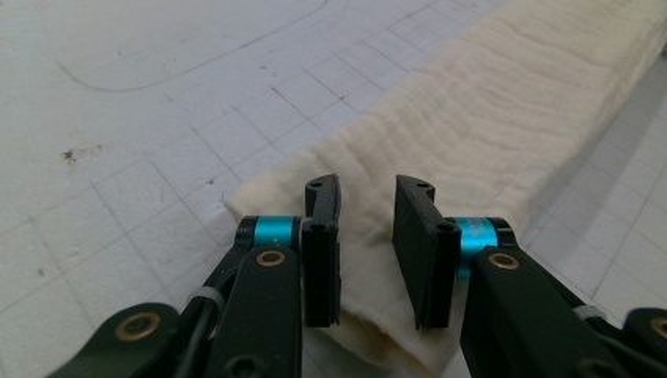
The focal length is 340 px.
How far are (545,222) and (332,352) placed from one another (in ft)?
0.307

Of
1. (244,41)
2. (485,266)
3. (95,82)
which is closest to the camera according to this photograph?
(485,266)

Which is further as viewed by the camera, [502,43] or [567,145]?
[502,43]

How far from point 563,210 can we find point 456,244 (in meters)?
0.088

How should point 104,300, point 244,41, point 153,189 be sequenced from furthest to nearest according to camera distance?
1. point 244,41
2. point 153,189
3. point 104,300

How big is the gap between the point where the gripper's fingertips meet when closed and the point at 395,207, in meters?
0.021

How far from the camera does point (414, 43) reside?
18.2 cm

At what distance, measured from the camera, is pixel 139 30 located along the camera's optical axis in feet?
0.544

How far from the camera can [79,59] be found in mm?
151

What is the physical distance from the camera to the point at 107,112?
13.6cm

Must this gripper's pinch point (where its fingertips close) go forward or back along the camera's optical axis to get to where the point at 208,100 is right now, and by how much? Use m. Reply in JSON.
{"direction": "forward", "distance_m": 0.032}

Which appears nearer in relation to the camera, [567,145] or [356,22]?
[567,145]

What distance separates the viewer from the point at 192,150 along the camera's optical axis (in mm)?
130

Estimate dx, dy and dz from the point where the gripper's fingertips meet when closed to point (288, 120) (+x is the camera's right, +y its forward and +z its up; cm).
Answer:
(-2.8, 3.0, 3.6)

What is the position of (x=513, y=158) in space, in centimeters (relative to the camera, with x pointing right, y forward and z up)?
(5.7, 10.8, 1.0)

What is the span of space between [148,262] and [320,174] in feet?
0.198

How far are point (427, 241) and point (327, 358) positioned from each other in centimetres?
4.3

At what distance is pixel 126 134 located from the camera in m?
0.131

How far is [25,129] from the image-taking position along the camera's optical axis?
0.420 ft

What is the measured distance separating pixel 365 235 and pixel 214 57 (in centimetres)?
11.8

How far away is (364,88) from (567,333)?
0.423 feet

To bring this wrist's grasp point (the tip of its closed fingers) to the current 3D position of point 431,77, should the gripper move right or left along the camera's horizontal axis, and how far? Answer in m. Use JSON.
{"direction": "right", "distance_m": 0.027}

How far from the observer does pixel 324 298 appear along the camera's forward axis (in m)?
0.074

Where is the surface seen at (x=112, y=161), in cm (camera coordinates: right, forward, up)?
(-8.1, 12.4, 1.0)

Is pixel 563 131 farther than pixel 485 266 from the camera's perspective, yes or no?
Yes

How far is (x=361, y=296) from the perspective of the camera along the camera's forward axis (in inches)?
3.39

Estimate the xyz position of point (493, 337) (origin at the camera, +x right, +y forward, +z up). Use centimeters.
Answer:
(2.8, 6.0, -2.6)
